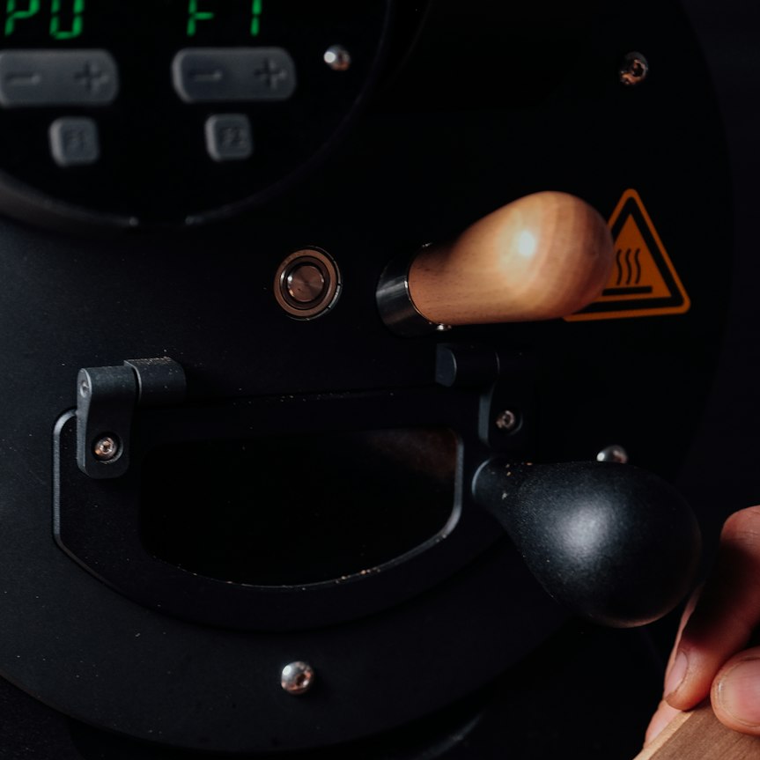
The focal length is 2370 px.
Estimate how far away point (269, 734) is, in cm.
83.8
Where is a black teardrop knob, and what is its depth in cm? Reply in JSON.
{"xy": [597, 535], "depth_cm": 69.5}
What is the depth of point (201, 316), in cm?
77.1
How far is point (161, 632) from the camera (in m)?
0.80
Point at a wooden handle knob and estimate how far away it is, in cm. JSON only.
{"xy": [516, 264], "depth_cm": 66.7}
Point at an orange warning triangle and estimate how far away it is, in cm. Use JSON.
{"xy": [637, 269], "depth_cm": 84.0}
